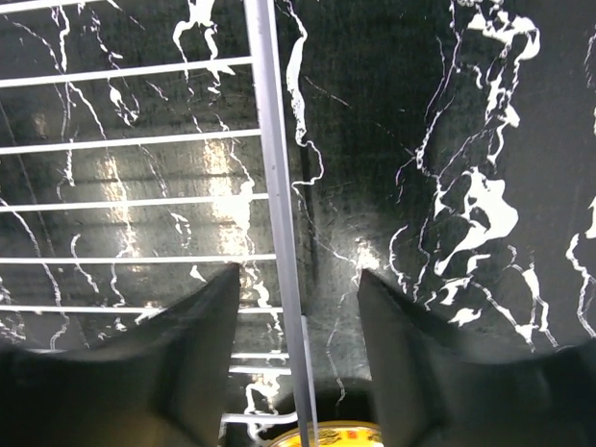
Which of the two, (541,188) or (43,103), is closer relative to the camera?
(541,188)

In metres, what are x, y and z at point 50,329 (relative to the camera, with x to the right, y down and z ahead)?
(-0.171, 0.073, 0.259)

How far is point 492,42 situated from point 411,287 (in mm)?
124

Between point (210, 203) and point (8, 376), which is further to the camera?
point (210, 203)

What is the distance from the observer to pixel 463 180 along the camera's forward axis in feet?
0.595

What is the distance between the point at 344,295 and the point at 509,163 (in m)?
0.108

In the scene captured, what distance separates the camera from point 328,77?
17.4 centimetres

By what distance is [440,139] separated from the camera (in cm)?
17.6

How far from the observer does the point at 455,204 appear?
186 millimetres

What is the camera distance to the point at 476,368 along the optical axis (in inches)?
1.75

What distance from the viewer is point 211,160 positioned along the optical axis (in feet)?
0.645

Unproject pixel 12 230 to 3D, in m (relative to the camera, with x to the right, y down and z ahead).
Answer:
(-0.177, 0.004, 0.232)

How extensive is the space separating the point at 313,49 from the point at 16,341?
282 mm

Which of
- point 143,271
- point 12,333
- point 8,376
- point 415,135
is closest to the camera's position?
point 8,376

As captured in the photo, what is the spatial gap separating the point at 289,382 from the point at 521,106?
0.669 feet

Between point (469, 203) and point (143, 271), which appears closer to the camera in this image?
point (469, 203)

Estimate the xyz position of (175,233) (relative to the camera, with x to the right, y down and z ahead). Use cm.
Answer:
(-7.0, 0.6, 21.6)

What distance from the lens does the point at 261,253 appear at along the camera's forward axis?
0.697 feet

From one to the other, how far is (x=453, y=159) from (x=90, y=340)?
25.6cm

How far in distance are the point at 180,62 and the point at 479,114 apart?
142 mm

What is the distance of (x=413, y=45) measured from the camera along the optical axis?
0.164m

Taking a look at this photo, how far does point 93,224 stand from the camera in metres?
0.222

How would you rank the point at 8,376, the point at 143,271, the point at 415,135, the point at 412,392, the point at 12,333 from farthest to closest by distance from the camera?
the point at 12,333 > the point at 143,271 > the point at 415,135 > the point at 412,392 > the point at 8,376
